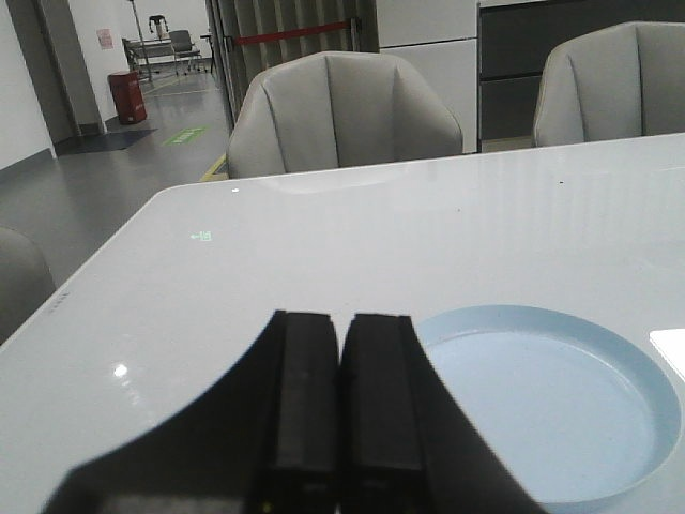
Query: depth of the plate at x=546, y=402
[cm] Use a full sentence.
Result: The plate at x=546, y=402 appears at a camera distance of 35.1 centimetres.
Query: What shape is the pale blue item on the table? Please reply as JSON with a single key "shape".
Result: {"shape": "round"}
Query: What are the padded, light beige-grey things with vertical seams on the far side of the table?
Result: Upholstered chairs
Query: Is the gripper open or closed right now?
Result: The gripper looks closed or nearly so, with only a thin gap between its two dark fingers.
